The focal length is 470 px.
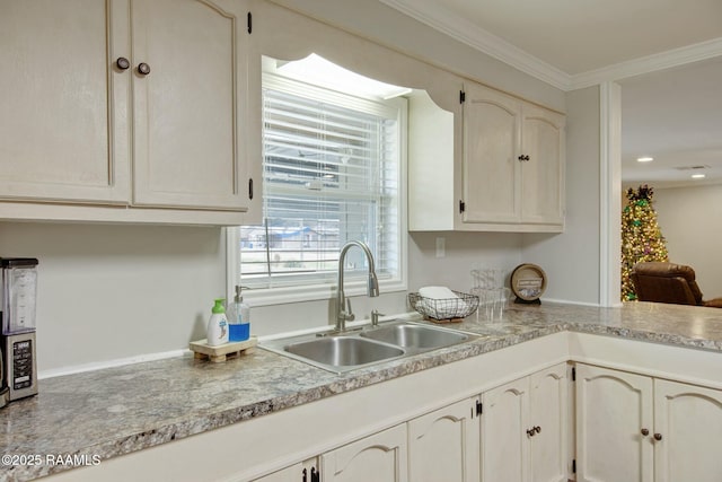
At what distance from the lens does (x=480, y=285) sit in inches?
110

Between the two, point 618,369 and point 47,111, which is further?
point 618,369

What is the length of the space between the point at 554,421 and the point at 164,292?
1.84 meters

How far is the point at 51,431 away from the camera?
1003 millimetres

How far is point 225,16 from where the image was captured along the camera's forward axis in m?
1.43

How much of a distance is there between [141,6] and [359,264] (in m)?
1.39

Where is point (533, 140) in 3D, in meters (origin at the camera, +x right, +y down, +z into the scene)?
(0.98, -0.57, 2.67)

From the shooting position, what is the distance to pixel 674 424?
2.03m

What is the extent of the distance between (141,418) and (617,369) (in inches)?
79.9

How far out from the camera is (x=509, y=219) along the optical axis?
2506 millimetres

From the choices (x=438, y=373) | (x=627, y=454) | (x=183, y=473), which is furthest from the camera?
(x=627, y=454)

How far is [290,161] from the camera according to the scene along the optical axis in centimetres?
203

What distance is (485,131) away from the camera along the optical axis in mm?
2385

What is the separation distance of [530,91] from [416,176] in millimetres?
956

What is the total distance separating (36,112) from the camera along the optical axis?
1.11 m

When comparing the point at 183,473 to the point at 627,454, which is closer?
the point at 183,473

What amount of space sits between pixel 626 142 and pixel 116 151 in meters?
5.08

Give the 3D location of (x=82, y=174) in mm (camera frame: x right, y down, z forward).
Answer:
(-696, -167, 1178)

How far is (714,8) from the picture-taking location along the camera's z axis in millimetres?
2082

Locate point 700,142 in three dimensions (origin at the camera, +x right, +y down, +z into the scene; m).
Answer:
(3.54, -1.02, 4.91)

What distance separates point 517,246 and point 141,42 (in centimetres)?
253

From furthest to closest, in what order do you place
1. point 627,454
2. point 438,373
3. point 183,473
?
point 627,454 > point 438,373 > point 183,473

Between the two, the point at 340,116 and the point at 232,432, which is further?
the point at 340,116
